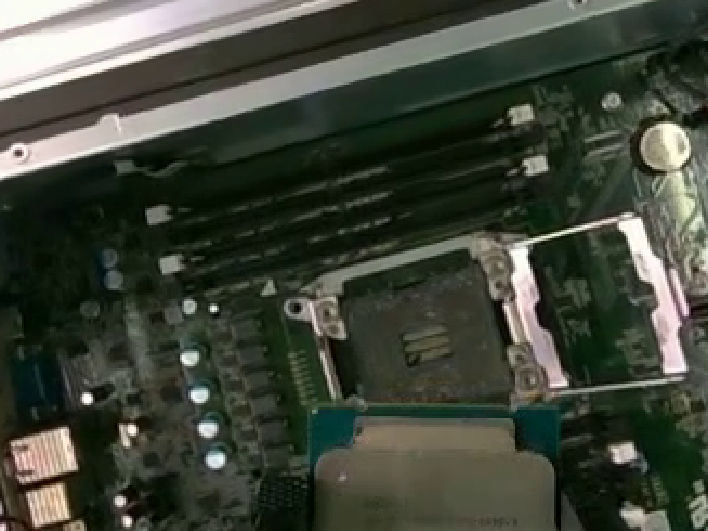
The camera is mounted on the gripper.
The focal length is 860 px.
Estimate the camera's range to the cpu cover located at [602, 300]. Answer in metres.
About 0.35m.

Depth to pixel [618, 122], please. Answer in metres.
About 0.34m.

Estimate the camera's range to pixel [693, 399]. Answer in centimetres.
About 35cm.

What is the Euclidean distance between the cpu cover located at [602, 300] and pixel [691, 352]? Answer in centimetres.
About 4cm.

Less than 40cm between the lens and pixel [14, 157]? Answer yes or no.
Yes.

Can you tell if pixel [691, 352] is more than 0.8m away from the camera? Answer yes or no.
No.

